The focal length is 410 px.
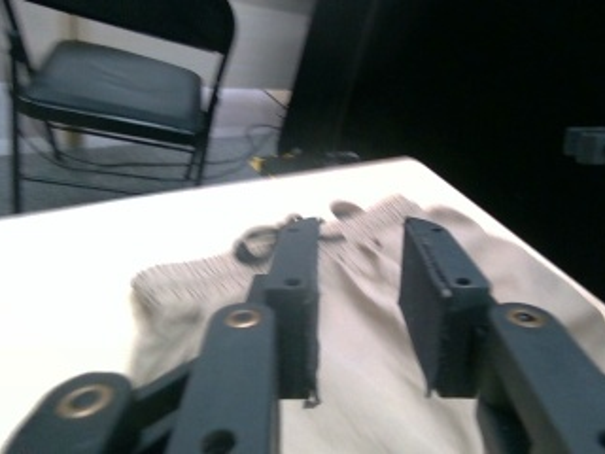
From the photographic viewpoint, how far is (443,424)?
297 mm

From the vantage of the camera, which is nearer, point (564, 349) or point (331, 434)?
point (564, 349)

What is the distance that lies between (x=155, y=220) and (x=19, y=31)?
0.84 metres

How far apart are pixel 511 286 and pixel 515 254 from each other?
2.50 inches

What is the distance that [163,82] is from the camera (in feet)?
3.86

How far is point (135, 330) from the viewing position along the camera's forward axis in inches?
11.61

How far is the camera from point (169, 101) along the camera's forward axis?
110.5cm

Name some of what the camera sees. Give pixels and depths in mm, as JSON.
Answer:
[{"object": "waistband cloth", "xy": [356, 331], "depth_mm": 343}]

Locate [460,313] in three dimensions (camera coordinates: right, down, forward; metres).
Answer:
(0.029, 0.016, 0.073)

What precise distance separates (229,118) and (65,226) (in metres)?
1.55

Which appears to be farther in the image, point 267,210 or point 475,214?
point 475,214

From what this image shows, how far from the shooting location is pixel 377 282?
38.5 centimetres

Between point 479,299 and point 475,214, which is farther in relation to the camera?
point 475,214

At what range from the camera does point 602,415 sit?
47 millimetres

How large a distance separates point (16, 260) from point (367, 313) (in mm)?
277

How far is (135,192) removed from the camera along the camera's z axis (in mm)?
1396

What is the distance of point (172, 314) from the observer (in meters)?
0.30

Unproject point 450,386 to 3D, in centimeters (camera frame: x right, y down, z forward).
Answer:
(2.9, 3.1, 7.8)
